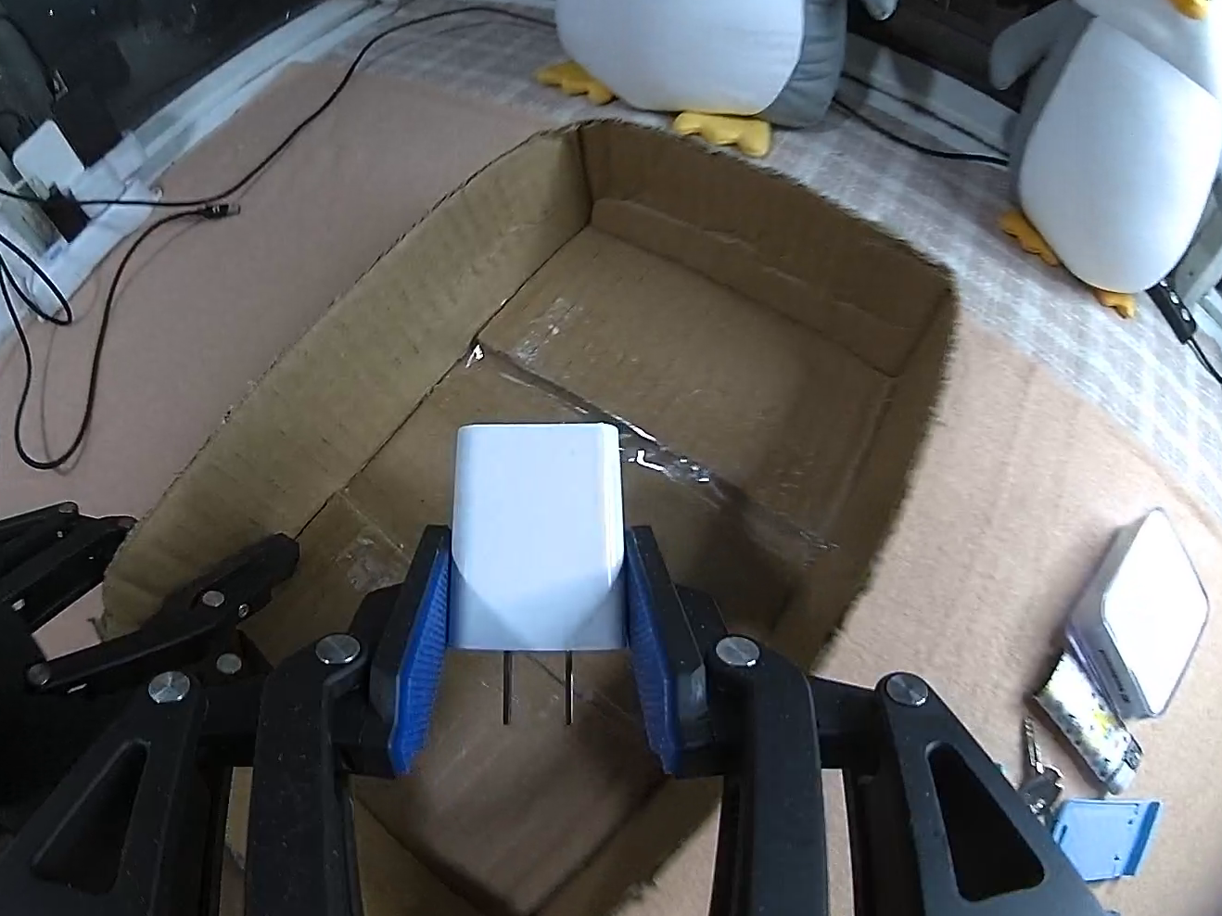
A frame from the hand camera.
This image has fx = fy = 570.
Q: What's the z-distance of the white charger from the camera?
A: 106 millimeters
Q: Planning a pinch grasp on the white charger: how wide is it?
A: 33 millimeters
